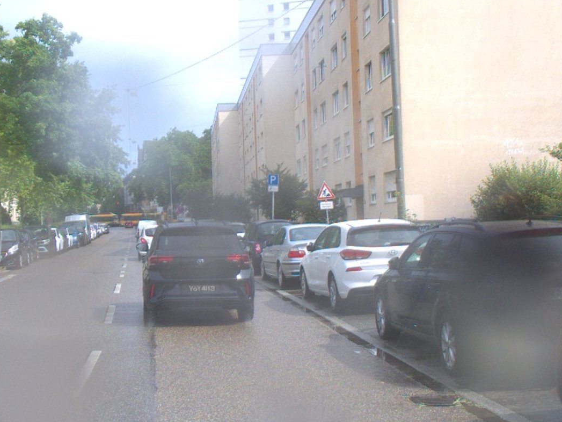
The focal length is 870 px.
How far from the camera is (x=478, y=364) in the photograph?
828 cm

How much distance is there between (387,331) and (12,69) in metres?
36.9

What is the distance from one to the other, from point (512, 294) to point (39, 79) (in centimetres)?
4117

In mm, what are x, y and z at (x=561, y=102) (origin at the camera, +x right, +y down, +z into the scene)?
(12254, -4542, 39333)

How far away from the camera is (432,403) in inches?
304

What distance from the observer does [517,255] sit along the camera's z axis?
823 cm

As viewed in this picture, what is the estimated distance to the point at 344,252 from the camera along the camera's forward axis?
47.7 ft

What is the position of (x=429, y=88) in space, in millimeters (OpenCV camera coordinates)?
(6453, -5086, 38748)

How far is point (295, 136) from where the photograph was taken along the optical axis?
74912 mm

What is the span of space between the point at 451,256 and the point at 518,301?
2.74ft

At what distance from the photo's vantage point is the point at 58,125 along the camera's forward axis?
42.6 metres

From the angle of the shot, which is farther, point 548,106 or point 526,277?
point 548,106

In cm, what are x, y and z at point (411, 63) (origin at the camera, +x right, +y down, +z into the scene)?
(569, -616, 3866)

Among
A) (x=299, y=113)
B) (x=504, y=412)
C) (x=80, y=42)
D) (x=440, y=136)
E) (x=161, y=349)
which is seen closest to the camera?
(x=504, y=412)

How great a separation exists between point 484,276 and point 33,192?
67.0m

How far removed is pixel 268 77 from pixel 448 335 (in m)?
67.7

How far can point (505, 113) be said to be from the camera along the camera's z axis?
128ft

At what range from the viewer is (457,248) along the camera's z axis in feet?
27.3

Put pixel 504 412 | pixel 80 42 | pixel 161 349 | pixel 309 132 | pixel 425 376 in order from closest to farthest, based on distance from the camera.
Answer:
pixel 504 412 < pixel 425 376 < pixel 161 349 < pixel 80 42 < pixel 309 132

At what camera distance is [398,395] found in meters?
7.89

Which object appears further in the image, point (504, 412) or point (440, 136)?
point (440, 136)

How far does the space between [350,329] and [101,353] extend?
3926 millimetres

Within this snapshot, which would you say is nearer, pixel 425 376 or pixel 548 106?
pixel 425 376
